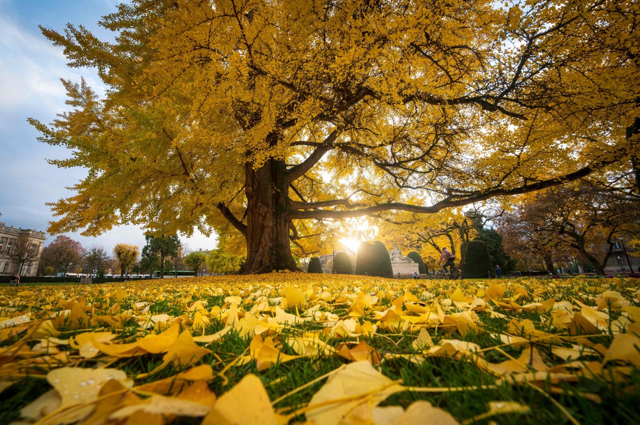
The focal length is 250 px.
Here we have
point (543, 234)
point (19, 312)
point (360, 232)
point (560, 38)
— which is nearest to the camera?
point (19, 312)

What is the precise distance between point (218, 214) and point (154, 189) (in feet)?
9.28

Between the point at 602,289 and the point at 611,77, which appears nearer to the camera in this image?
the point at 602,289

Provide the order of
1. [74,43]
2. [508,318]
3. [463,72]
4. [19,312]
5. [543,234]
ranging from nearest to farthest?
[508,318]
[19,312]
[463,72]
[74,43]
[543,234]

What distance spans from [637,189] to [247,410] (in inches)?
440

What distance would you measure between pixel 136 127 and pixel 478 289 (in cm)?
755

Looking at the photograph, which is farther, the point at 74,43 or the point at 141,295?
the point at 74,43

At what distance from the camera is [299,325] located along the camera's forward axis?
123 cm

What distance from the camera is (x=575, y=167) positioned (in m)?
5.41

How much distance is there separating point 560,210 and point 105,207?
18.3 meters

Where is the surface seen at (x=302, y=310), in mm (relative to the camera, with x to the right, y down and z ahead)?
(-113, 637, 1598)

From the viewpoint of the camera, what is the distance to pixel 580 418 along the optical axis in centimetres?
45

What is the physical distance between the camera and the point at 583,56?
3801mm

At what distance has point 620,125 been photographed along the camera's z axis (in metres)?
4.73

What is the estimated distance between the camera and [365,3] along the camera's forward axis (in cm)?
354

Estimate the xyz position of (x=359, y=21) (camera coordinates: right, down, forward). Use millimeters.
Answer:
(531, -2546, 3268)

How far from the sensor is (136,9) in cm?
559

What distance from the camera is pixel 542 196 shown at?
491 inches

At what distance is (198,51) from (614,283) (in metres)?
6.61

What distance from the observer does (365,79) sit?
14.5ft

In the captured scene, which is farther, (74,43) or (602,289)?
(74,43)

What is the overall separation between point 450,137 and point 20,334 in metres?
6.74

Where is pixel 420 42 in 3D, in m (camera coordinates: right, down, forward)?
(1.69, -2.87, 4.13)
